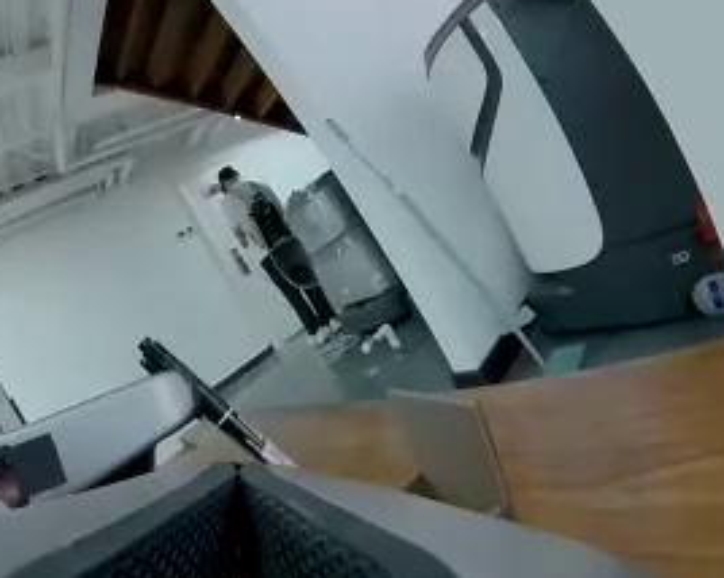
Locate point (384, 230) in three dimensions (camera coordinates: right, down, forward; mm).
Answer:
(75, -181, 1301)

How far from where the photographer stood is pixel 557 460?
35.9 centimetres

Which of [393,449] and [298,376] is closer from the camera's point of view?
[393,449]

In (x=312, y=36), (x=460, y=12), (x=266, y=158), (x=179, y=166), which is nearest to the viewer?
(x=460, y=12)

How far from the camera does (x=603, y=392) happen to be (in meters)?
0.407

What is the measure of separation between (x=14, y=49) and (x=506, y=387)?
2727 millimetres

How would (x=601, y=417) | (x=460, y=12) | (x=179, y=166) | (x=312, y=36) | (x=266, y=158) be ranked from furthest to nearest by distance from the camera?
(x=266, y=158) → (x=179, y=166) → (x=312, y=36) → (x=460, y=12) → (x=601, y=417)

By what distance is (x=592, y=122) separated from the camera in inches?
38.60

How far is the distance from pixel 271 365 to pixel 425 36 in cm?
292.7

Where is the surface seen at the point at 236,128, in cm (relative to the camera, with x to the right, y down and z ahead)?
(-136.0, -183.3, 424.3)

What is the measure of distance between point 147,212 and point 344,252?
2.163 m

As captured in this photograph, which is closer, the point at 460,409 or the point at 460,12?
the point at 460,409

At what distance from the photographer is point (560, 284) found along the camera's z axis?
1.287 m

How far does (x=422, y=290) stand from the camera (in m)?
1.316

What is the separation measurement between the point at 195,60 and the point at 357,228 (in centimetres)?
156.4

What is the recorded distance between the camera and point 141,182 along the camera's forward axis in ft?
11.424

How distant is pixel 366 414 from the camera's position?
0.662m

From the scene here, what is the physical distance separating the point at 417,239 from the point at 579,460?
3.230ft

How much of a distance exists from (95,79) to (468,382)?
2683mm

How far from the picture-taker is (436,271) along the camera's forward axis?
1300 mm

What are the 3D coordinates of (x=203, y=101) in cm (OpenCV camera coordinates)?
(-106.4, -133.8, 254.0)

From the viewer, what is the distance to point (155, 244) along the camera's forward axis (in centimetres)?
342.7

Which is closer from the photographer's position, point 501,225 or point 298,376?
point 501,225
